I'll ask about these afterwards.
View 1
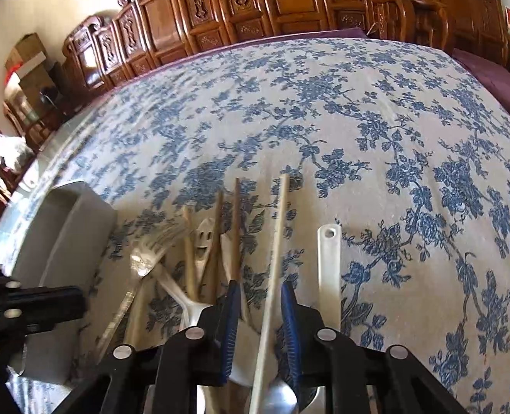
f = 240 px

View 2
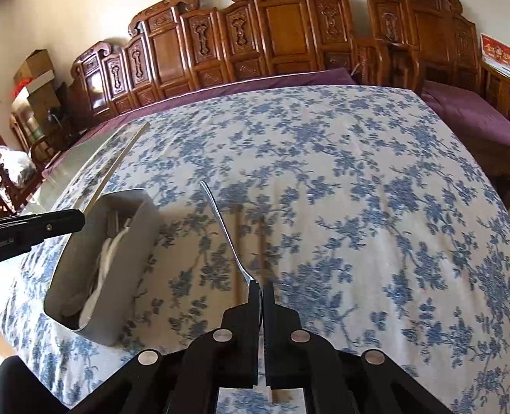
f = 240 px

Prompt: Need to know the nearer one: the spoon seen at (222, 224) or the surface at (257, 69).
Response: The spoon seen at (222, 224).

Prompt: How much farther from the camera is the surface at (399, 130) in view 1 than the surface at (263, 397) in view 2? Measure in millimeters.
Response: 46 millimeters.

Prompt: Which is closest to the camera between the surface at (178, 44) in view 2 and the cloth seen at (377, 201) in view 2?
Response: The cloth seen at (377, 201) in view 2.

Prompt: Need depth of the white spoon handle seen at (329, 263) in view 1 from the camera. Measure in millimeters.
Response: 129 millimeters.

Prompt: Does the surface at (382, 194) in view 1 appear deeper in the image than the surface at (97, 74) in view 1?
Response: Nope.

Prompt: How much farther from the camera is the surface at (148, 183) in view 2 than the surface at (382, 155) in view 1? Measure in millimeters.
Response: 231 millimeters.

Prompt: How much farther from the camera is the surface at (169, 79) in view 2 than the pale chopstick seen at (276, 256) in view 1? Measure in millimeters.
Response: 1117 millimeters.

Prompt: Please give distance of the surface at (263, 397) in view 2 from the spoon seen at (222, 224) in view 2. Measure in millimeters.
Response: 204 millimeters.

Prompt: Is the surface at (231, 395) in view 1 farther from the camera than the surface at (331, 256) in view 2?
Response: Nope.

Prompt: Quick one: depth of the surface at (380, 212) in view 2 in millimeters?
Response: 259 millimeters.

